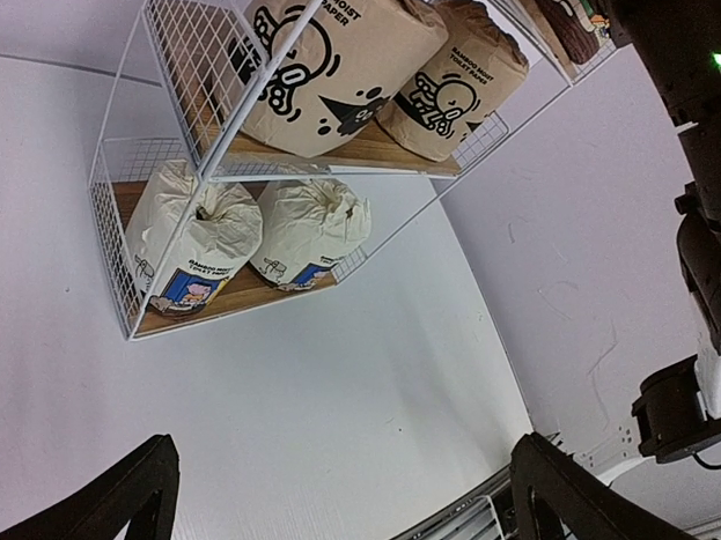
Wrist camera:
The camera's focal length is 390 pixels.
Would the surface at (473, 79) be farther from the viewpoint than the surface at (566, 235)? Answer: no
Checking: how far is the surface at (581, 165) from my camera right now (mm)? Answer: 713
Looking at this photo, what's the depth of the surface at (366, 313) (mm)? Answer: 576
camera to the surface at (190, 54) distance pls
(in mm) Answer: 201
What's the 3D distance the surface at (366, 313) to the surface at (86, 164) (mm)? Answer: 435
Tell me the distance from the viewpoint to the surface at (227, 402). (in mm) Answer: 378
